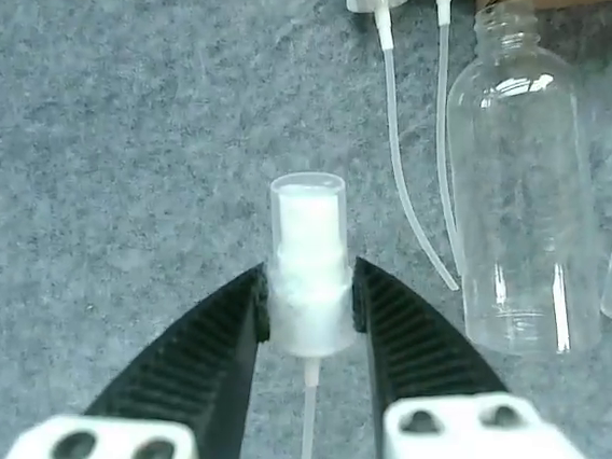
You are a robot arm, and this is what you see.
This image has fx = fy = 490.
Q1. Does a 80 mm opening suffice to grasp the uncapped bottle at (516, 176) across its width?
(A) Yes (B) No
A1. A

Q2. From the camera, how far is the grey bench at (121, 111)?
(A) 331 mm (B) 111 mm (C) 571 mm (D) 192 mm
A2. D

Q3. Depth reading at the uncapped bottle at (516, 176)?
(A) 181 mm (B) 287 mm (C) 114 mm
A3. A

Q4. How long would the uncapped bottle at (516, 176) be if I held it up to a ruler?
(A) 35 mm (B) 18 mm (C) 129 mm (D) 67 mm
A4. C

